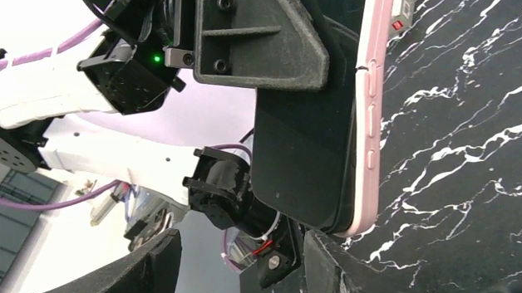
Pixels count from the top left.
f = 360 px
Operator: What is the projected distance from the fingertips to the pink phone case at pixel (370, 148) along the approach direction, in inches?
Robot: 0.5
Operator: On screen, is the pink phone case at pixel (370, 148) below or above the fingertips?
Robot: above
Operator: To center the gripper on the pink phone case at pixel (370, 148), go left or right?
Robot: right
